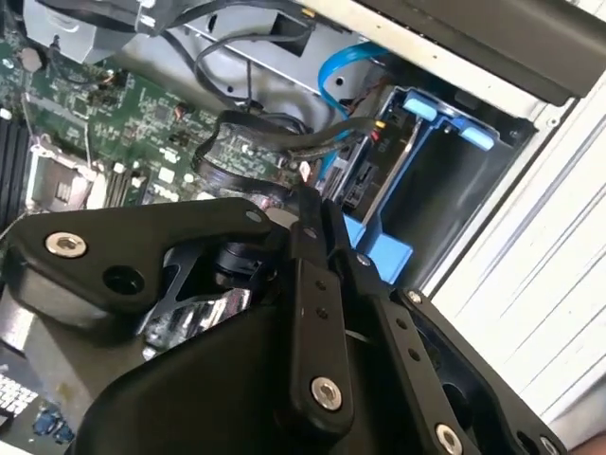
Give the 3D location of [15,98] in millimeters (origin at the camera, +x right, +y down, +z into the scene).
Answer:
(-275, -123, 356)

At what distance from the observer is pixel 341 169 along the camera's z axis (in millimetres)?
222

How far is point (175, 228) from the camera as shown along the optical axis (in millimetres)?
91

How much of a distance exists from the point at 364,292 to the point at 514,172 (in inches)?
4.79

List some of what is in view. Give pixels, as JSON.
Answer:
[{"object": "blue cable", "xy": [335, 66]}]

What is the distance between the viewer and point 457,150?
266 millimetres

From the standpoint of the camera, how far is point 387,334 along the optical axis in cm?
8.7

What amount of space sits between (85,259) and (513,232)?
379 millimetres

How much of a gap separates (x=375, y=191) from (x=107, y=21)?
8.39 inches

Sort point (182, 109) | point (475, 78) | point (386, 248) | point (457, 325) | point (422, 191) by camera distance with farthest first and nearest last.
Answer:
point (457, 325)
point (182, 109)
point (422, 191)
point (386, 248)
point (475, 78)

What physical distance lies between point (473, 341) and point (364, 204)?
11.26 inches

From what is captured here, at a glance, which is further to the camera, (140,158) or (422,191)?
(140,158)

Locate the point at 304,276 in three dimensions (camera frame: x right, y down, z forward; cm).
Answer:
(0.1, 1.2, 9.3)

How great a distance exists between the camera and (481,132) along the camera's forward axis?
0.588ft

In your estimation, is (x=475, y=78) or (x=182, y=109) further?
(x=182, y=109)

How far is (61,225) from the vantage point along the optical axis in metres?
0.07

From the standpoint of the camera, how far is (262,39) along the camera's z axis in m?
0.23

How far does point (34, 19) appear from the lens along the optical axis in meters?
0.25
